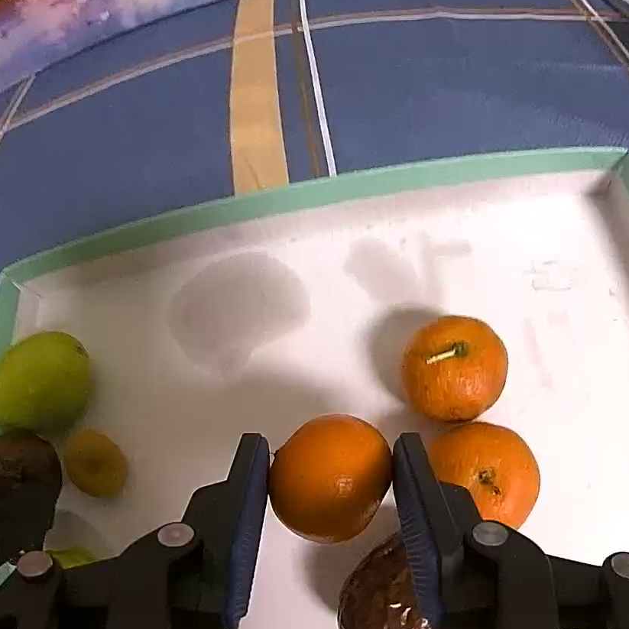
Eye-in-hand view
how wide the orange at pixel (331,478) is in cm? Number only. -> 3
